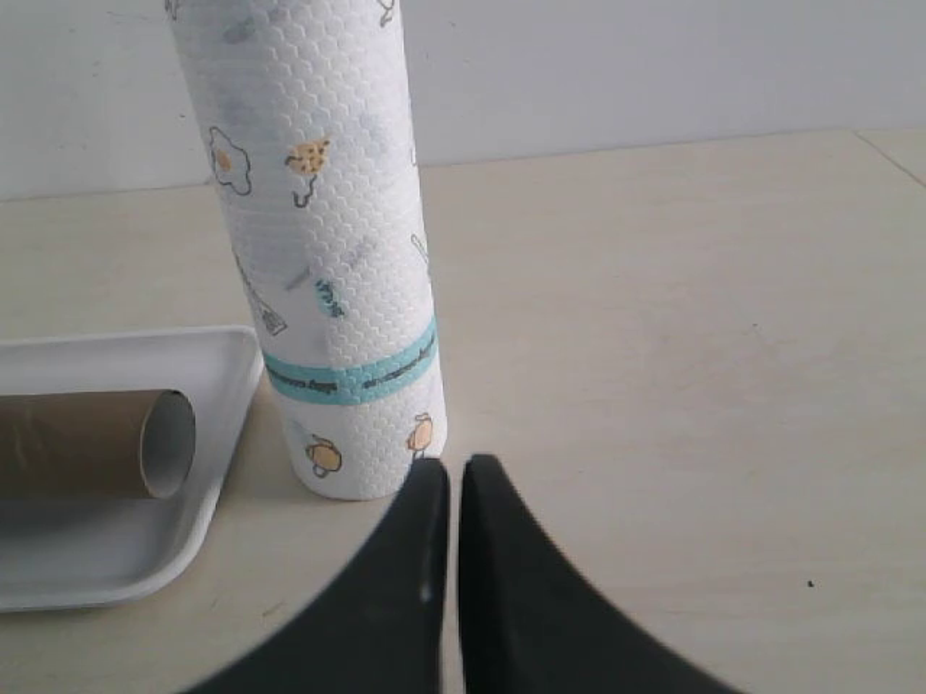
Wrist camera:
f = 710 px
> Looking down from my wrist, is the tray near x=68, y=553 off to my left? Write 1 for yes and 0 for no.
1
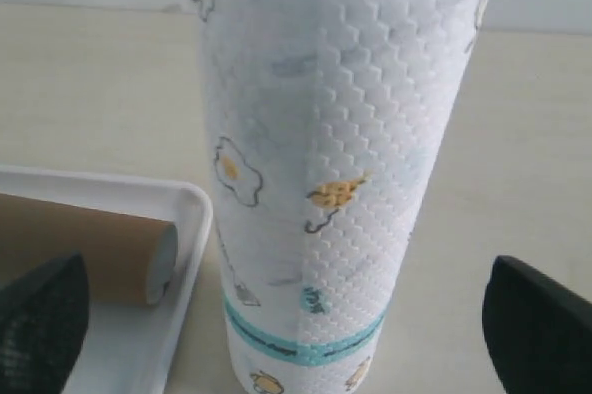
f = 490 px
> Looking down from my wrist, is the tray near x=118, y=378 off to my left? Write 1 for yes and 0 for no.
1
